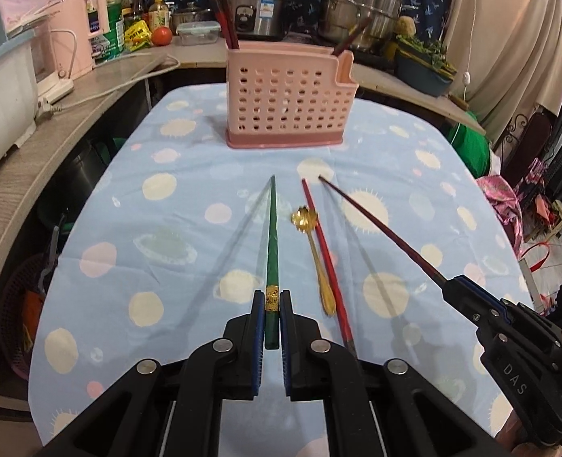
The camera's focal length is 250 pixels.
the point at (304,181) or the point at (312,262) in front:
the point at (312,262)
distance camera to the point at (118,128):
21.6 in
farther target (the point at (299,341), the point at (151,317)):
the point at (151,317)
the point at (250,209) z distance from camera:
10.9 in
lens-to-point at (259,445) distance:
5.4 in
